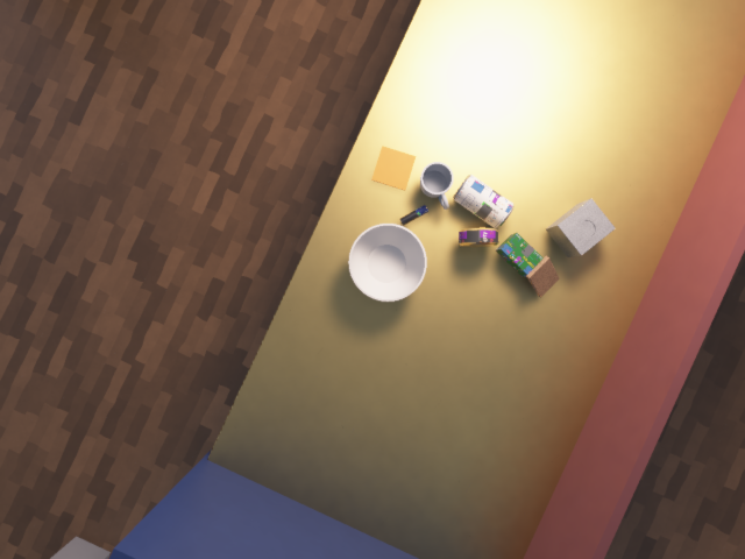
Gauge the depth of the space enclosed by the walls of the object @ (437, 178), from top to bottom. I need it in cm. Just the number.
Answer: 5.4
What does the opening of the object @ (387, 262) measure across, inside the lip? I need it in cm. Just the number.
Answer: 15.8
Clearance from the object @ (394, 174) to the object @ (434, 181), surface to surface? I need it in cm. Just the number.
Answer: 2.5
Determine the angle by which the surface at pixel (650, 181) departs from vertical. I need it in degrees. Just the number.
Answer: 90
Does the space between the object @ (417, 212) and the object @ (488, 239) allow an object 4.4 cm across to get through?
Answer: Yes
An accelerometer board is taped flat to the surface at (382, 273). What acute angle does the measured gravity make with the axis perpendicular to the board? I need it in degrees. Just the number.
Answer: 0
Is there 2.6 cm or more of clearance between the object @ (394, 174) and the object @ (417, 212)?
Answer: Yes
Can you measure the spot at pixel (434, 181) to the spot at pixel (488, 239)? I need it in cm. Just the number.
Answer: 19.0
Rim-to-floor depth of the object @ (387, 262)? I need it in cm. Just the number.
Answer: 6.9
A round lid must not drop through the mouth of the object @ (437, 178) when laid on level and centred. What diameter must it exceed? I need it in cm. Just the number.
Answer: 6.3
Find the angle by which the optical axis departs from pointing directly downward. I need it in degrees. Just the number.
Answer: 1
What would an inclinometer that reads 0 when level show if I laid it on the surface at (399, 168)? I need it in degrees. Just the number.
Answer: 0
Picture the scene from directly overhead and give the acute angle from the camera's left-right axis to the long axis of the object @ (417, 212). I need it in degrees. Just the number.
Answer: 29
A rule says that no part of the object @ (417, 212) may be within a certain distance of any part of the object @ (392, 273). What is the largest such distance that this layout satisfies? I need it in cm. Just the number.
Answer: 3.0
